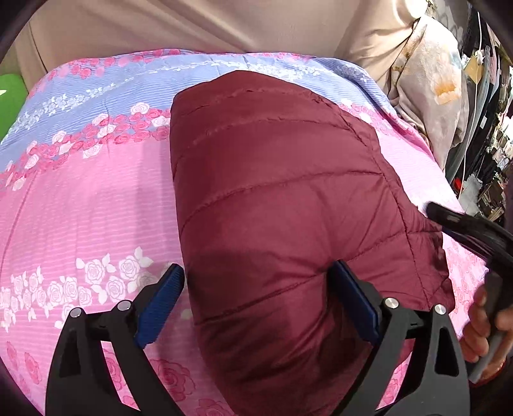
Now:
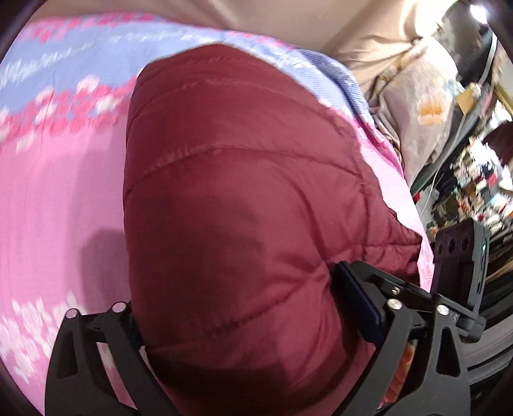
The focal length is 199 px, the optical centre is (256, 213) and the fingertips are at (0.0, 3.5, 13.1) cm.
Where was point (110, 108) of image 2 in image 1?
[165, 124]
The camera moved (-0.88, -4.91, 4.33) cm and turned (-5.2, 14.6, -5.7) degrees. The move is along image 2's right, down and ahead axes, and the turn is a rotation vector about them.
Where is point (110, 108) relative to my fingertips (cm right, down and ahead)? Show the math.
Same point in image 1: (165, 124)
Lens distortion: too large to triangulate
Depth by eye ≈ 16.1 cm
Right of the camera ≈ -17.3 cm
Down from the camera ≈ -12.4 cm
From the fingertips = (right, down, depth) − fingertips = (-17.3, -12.4, 16.1) − (0.0, 3.5, 13.1) = (-17.3, -15.9, 3.0) cm
Would the fingertips close on that exact spot? no
